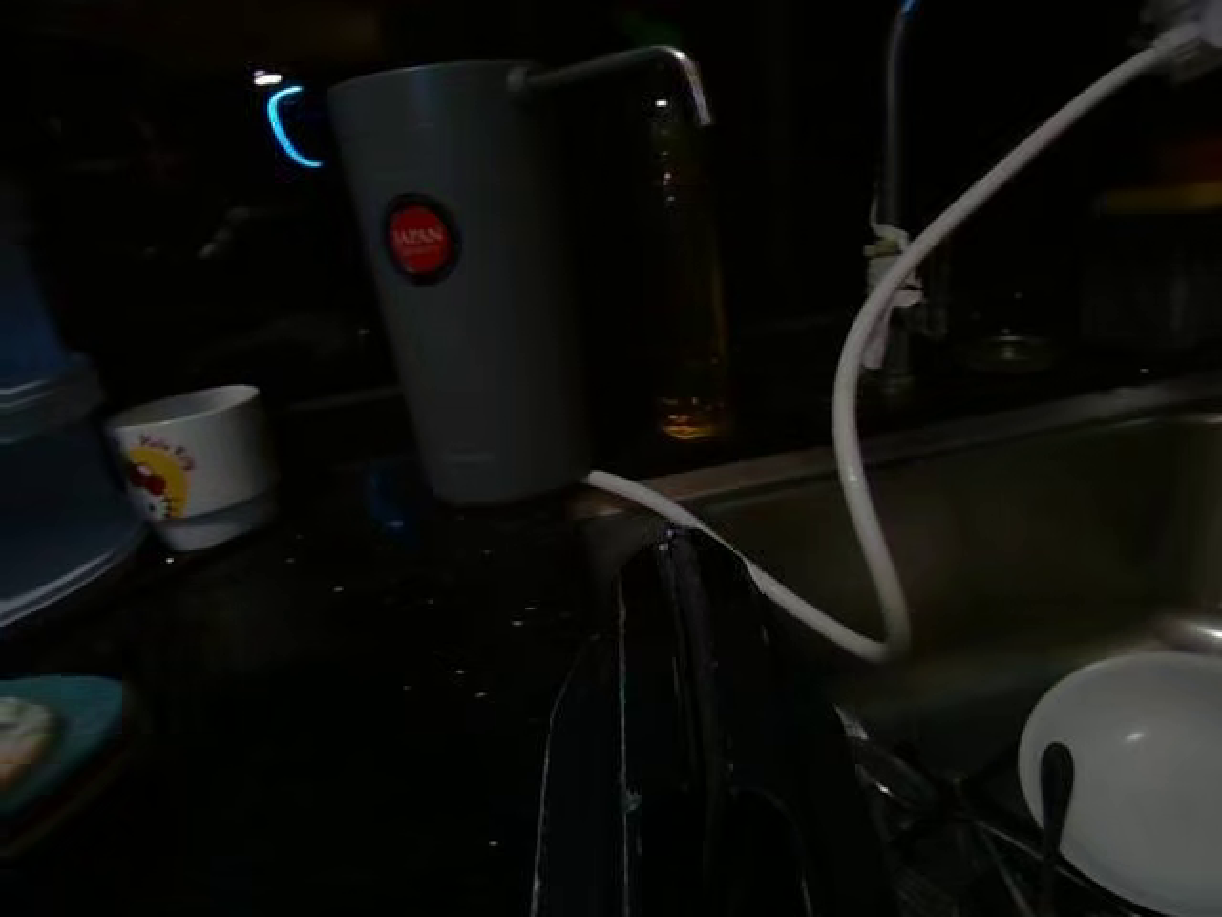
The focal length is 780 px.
1. Pushing the white hose near (x=1177, y=39) in a straight line until it touches the small cup near (x=193, y=449): which way does the white hose near (x=1177, y=39) travel in the camera's view, right or left?
left
2. A person faces the camera. To push the small cup near (x=193, y=449) toward the red label near (x=422, y=243), which way should they slide it, their left or right?
left
3. In a coordinate system for this image where y increases upward, would the white hose near (x=1177, y=39) get a higher y value than the red label near (x=422, y=243)?
yes
4. Is the arm more likely to bump nearby things while moving the small cup near (x=193, y=449) than while moving the red label near (x=422, y=243)?
yes
